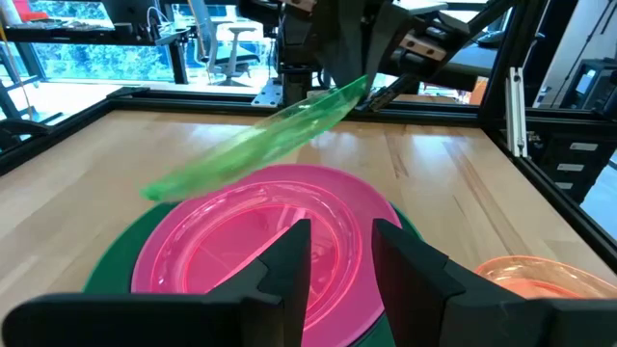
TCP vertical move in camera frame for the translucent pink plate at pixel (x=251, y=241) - down
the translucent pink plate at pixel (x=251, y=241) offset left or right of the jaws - 6.1 centimeters left
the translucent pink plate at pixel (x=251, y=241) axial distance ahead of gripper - 13.2 centimeters
